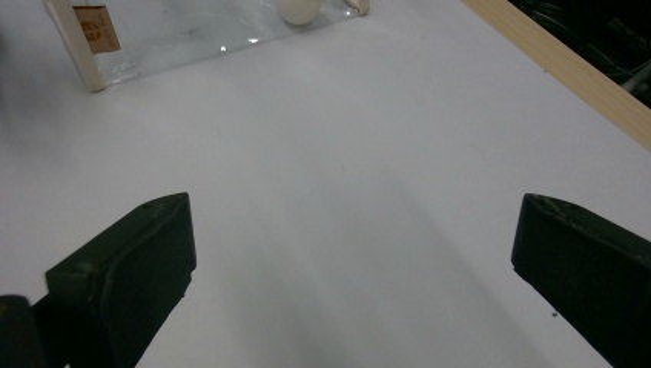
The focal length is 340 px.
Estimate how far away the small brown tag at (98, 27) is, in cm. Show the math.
Physical size ≈ 1.8 cm
Edge pixels: (84, 33), (111, 22)
Size in the image = √((111 - 84)² + (33 - 22)²) = 29 px
Distance = focal length · physical size / size in the image = 340 · 1.8 / 29 = 21.1 cm
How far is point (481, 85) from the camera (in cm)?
29.4
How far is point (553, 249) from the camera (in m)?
0.077
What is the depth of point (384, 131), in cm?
25.3
